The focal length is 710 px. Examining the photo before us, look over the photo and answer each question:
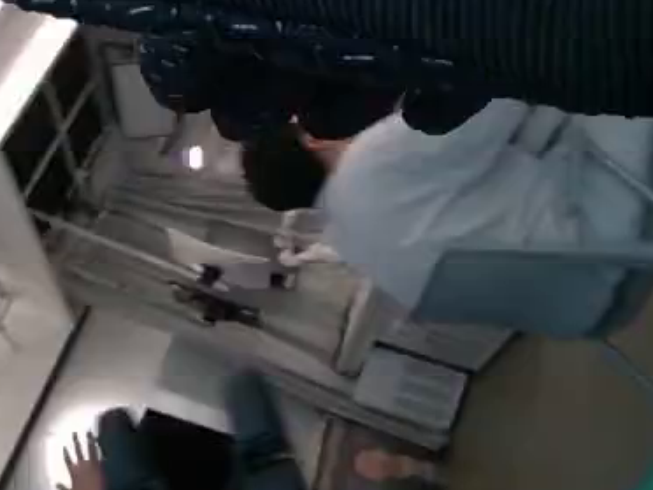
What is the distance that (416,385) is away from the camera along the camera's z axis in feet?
12.843

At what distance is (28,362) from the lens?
4121 millimetres

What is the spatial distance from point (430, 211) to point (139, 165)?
393.3 centimetres

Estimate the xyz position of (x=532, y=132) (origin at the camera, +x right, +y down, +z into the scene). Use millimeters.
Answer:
(403, -224, 1433)

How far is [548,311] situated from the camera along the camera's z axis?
1.421 m

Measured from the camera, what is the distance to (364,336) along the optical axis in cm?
389.4

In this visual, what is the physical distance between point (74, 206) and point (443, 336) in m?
2.539

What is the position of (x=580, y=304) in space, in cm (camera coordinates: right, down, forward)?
(47.3, 11.0, 139.5)

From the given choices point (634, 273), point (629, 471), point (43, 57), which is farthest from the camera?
point (43, 57)

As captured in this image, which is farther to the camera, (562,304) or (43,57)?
(43,57)

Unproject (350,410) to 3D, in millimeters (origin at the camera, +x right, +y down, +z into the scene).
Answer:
(122, 920, 4056)

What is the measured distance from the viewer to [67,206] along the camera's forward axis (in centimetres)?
454.4

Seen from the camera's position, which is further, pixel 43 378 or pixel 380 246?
pixel 43 378

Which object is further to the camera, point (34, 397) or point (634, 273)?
point (34, 397)

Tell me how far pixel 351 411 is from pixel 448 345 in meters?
0.698

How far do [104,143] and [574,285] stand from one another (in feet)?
13.532

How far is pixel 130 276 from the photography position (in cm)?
430.0

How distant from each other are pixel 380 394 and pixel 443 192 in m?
2.727

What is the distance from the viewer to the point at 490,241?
1300 mm

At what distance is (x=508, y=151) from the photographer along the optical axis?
138.7 cm

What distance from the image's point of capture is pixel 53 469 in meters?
3.956

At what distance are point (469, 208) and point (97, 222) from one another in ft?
12.495

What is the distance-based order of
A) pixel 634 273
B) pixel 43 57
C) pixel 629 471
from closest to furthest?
pixel 634 273 < pixel 629 471 < pixel 43 57
